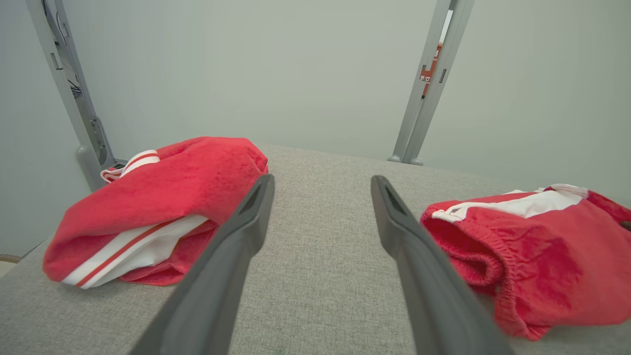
| the garment seen at x=542, y=256 or point x=479, y=143 nearer camera | the garment seen at x=542, y=256 |
| point x=420, y=24 z distance from camera | 22 inches |
| range offset point x=339, y=43 behind point x=494, y=184 | 8 inches |
| 3D dist point x=494, y=184 to the garment seen at x=542, y=256 | 10 inches |
| Euclidean point x=258, y=99–point x=468, y=44 | 22 inches |
